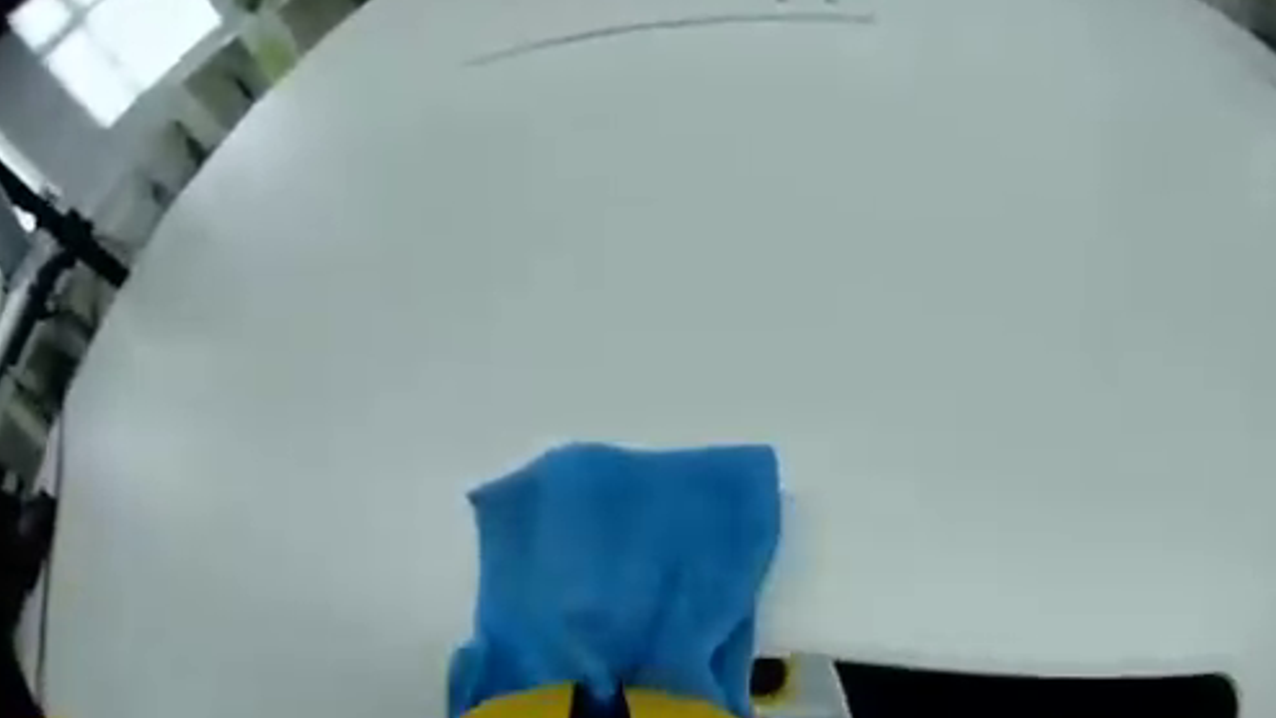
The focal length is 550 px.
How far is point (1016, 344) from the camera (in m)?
0.134
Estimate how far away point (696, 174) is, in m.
0.210
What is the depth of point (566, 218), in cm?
22.3
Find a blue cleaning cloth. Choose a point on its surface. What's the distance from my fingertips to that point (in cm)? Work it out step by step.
Where the fingertips would meet: at (614, 663), depth ≈ 12.8 cm
Blue cleaning cloth: at (626, 559), depth ≈ 11.2 cm
Forward = object depth - fingertip depth = 11.2 - 12.8 = -1.6 cm
Right of the fingertips ≈ 0.1 cm
Down from the fingertips ≈ -3.0 cm
Straight-line distance = √(forward² + right² + down²) = √((-1.6)² + 0.1² + (-3.0)²) = 3.4 cm
